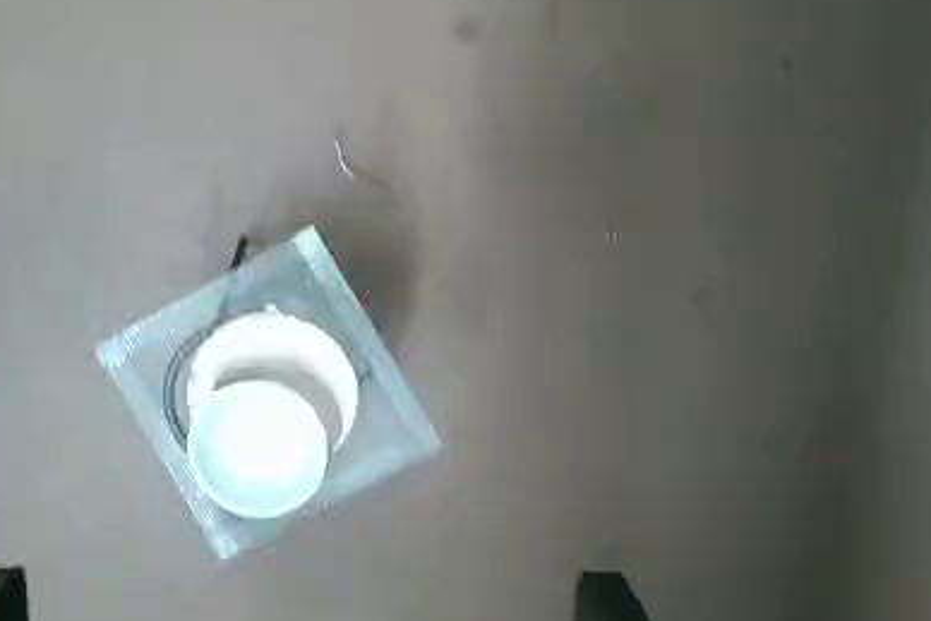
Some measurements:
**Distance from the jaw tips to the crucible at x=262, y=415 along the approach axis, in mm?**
Around 274mm to go.

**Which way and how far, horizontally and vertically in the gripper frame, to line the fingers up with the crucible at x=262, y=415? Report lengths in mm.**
The gripper should go 40mm left and 46mm down.

